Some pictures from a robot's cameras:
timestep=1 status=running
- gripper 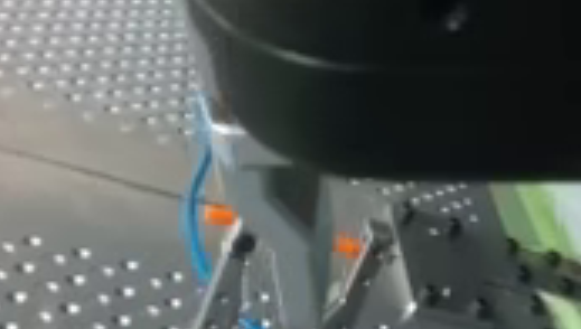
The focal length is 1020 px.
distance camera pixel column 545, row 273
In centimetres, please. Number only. 58.7
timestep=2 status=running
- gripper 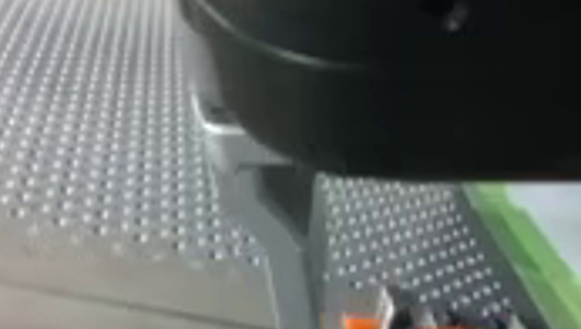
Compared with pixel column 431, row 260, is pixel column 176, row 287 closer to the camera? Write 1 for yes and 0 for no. 1
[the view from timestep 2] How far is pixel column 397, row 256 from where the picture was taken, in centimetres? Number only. 62.4
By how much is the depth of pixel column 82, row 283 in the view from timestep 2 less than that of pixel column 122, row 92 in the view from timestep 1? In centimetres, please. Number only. 10.5
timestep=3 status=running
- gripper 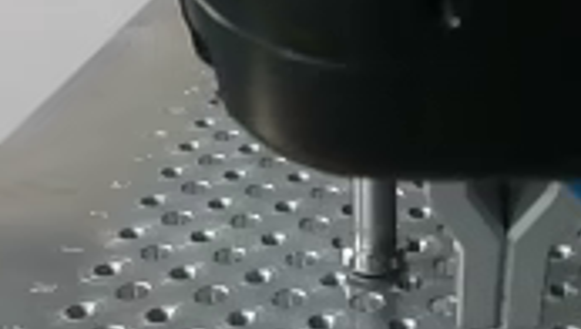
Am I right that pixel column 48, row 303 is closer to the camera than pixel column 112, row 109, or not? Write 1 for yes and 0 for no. 1
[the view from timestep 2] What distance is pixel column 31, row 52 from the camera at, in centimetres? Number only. 77.5
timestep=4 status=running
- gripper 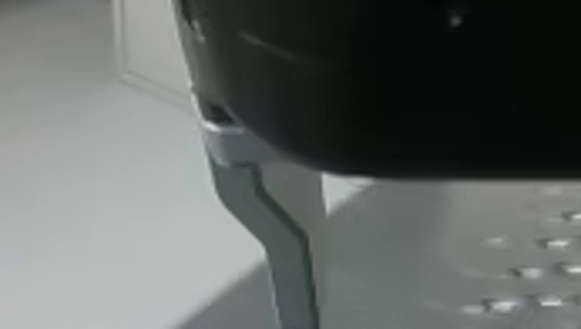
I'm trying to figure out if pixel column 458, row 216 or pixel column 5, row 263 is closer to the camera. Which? pixel column 458, row 216
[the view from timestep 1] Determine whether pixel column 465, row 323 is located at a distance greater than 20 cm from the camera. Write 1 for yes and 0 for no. 1
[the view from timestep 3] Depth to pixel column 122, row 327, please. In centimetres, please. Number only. 25.4
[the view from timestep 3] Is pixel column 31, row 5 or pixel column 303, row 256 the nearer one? pixel column 303, row 256
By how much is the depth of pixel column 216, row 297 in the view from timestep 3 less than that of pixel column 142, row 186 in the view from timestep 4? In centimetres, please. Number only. 124.3
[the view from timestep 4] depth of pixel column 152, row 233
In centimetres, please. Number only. 141.7
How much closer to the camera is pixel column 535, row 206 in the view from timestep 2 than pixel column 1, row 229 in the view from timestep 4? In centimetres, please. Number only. 59.9
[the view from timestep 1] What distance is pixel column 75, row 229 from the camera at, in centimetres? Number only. 46.6
